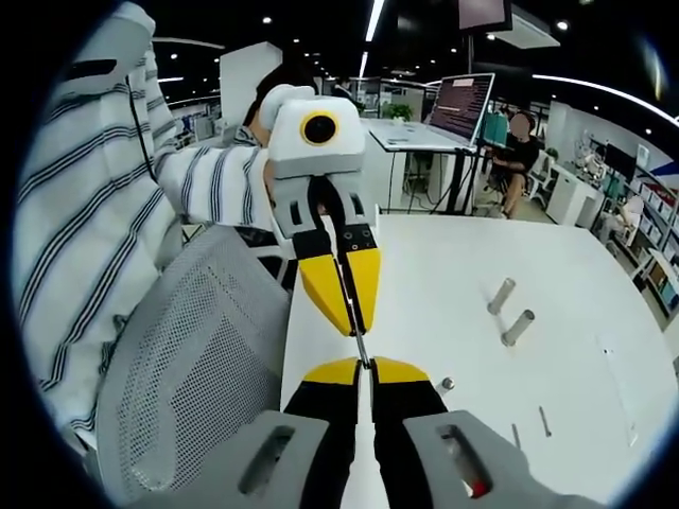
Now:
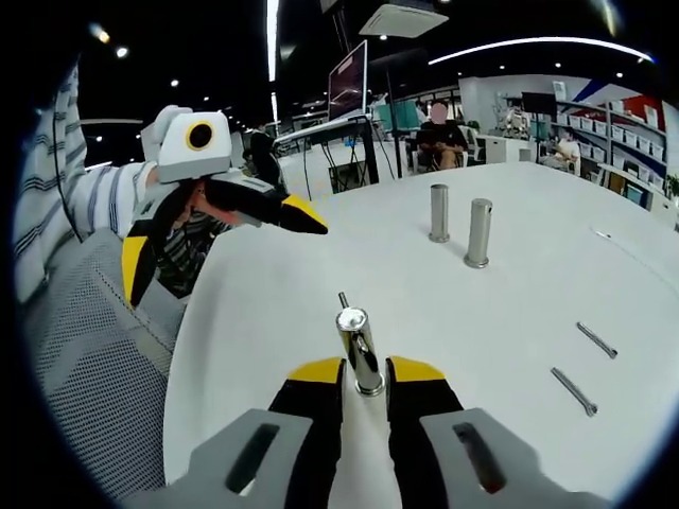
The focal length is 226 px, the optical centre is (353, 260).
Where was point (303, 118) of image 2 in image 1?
[389, 82]
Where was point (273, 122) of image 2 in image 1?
[357, 77]
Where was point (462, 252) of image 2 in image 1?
[502, 329]
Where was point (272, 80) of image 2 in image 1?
[368, 40]
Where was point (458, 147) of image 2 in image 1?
[531, 174]
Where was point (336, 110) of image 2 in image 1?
[439, 120]
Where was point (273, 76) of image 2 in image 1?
[370, 37]
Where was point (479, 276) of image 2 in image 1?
[503, 352]
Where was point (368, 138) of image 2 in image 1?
[461, 158]
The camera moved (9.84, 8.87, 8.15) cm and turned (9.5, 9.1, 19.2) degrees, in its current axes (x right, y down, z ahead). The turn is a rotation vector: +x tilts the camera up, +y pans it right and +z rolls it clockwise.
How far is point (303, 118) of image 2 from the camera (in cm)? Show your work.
Match in image 1: (389, 82)
Lens distortion: too large to triangulate
Depth by eye ≈ 434.3 cm
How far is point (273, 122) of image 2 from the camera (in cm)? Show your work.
Match in image 1: (357, 77)
Lens distortion: too large to triangulate
Depth by eye ≈ 417.2 cm
